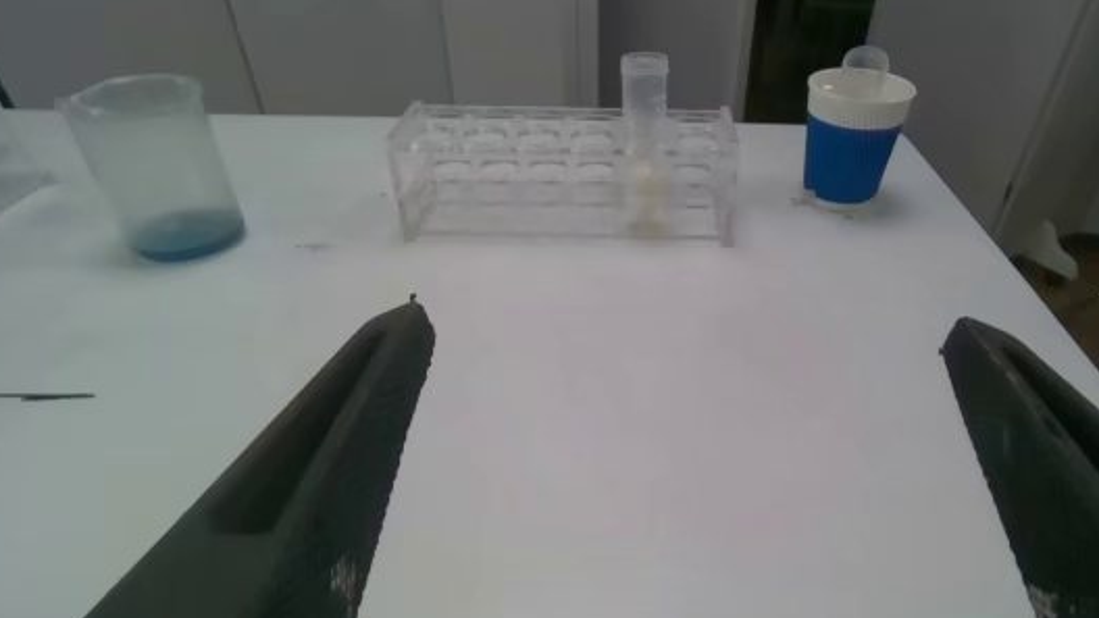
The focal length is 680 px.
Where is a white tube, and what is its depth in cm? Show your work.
Location: (646, 136)
Endpoints: (643, 52), (647, 237)
Size in the image = sqrt((647 - 643)^2 + (237 - 52)^2) = 185 px
True size ≈ 12.4 cm
Depth = focal length * true size / size in the image = 680 * 12.4 / 185 = 45.6 cm
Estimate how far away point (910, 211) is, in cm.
53.1
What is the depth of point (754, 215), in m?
0.522
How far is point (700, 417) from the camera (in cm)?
35.1
